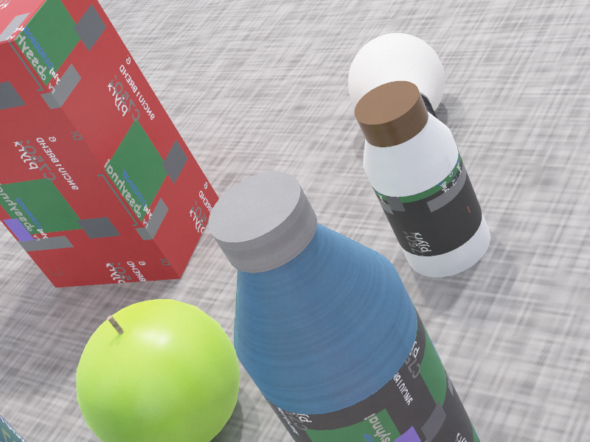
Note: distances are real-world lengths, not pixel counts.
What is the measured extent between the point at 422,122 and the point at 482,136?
0.388 feet

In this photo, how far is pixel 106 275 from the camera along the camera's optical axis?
1.822 ft

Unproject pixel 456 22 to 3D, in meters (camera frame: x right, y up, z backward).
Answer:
(0.105, 0.129, -0.617)

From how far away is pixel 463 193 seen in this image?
43.4 centimetres

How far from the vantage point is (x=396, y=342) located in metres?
0.295

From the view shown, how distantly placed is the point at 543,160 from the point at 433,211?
0.091 metres

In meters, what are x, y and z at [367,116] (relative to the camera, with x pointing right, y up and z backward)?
(0.032, 0.045, -0.414)

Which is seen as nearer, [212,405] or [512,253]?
[212,405]

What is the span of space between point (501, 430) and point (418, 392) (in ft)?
0.290

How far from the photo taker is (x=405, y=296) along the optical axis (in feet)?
0.998

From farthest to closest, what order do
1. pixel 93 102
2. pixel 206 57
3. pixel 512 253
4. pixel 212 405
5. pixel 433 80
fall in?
1. pixel 206 57
2. pixel 433 80
3. pixel 93 102
4. pixel 512 253
5. pixel 212 405

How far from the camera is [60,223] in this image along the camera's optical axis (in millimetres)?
531

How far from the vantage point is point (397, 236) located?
45.4cm

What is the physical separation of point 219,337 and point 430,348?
130 mm

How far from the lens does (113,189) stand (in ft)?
1.629

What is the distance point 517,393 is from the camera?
0.391 meters

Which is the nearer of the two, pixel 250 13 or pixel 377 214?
pixel 377 214
